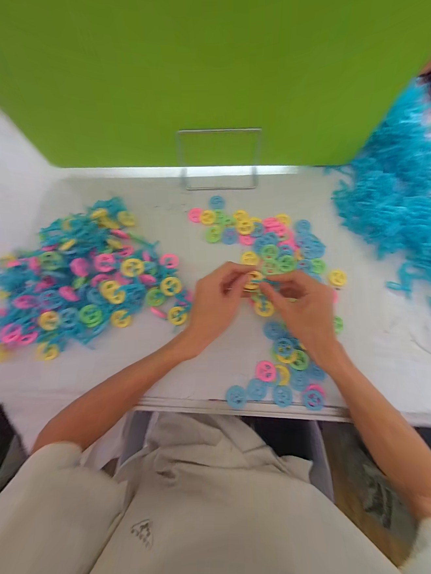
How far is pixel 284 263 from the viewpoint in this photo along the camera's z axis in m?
0.370

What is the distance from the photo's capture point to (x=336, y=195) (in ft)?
1.356

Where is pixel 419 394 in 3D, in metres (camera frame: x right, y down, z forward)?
(0.323, 0.170, 0.330)

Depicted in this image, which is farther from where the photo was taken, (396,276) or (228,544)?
(396,276)

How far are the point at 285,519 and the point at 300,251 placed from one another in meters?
0.386

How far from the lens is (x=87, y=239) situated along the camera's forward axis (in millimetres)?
336

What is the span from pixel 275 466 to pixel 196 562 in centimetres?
16.5

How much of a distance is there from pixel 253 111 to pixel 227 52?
10.1 centimetres

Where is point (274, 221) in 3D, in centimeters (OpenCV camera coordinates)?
(10.7, -11.9, 37.7)

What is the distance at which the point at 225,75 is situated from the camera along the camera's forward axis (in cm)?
39.7

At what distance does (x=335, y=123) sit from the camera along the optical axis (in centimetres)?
38.6

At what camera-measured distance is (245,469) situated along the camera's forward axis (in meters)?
0.326

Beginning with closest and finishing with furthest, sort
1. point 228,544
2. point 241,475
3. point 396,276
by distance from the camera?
point 228,544 → point 241,475 → point 396,276

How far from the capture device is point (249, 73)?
0.402m

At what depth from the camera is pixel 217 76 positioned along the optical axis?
396mm

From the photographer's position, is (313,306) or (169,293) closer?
(313,306)

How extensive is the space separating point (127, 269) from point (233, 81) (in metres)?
0.419

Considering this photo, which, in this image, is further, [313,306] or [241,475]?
[241,475]

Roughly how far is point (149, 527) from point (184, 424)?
17.1 centimetres

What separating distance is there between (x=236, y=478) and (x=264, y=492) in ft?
0.138

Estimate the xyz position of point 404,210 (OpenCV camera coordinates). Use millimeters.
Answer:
(320, -130, 352)

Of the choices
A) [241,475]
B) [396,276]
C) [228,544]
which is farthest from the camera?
[396,276]

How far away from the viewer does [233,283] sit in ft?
0.987
